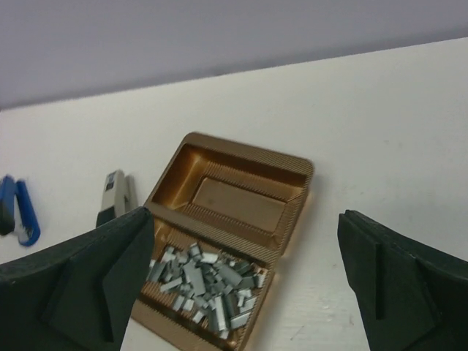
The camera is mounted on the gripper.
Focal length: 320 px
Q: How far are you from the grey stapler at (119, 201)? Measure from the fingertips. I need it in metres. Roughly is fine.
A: 0.36
